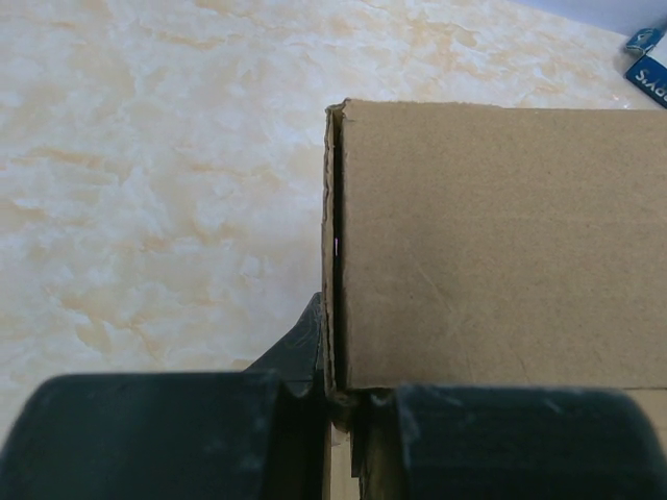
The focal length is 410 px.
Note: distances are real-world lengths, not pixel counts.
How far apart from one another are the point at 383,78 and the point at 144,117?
0.219 metres

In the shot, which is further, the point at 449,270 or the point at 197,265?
the point at 197,265

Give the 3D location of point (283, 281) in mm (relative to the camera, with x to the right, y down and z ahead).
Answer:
(-41, 23, 305)

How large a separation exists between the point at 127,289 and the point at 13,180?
120mm

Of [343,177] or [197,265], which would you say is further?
[197,265]

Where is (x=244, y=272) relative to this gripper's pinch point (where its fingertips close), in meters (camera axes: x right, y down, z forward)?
(-0.071, -0.003, 0.153)

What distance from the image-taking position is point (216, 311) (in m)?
0.288

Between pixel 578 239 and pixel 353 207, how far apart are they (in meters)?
0.040

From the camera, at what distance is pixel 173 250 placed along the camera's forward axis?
0.298 meters

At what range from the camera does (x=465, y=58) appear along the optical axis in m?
0.424

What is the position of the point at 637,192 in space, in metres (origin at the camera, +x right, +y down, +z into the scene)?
(0.057, -0.011, 0.077)

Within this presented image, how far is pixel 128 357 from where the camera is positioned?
26.8 cm

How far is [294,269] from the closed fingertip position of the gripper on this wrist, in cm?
16.4

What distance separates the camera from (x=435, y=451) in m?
0.030

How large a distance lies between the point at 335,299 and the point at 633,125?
7.2cm

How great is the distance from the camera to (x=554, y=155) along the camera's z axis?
3.13 inches

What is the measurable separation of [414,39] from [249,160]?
0.228 metres

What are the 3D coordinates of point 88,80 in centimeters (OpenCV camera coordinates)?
(-20.8, -14.1, 33.4)

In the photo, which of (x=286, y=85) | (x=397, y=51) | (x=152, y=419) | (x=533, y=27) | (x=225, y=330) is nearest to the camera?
(x=152, y=419)

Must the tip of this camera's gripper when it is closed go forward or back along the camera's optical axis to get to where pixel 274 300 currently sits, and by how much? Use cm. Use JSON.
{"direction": "forward", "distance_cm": 15.0}

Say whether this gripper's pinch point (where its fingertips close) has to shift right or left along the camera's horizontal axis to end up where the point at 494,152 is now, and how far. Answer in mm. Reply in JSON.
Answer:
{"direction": "right", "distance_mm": 30}

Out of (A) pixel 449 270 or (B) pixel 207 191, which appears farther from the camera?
(B) pixel 207 191

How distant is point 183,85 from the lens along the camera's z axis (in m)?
0.349

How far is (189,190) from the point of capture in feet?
1.038

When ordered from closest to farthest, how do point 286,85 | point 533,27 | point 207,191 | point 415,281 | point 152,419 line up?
1. point 152,419
2. point 415,281
3. point 207,191
4. point 286,85
5. point 533,27

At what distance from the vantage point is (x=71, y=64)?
13.26 inches

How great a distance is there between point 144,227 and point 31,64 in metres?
0.176
